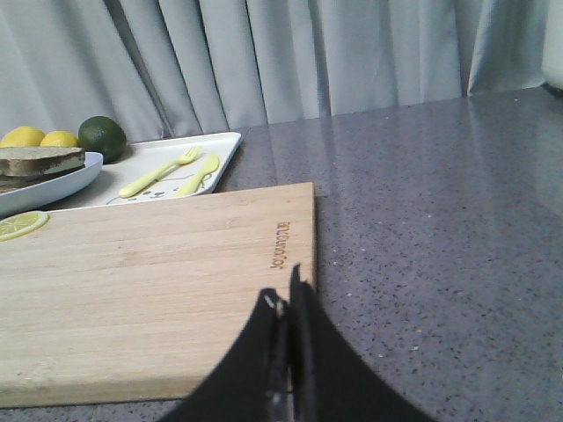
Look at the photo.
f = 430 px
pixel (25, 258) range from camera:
36.0 cm
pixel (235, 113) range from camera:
77.1 cm
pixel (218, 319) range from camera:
24.8 cm
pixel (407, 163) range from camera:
48.6 cm
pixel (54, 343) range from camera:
25.1 cm
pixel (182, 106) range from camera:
76.6 cm
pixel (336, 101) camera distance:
75.4 cm
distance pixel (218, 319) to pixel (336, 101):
57.6 cm
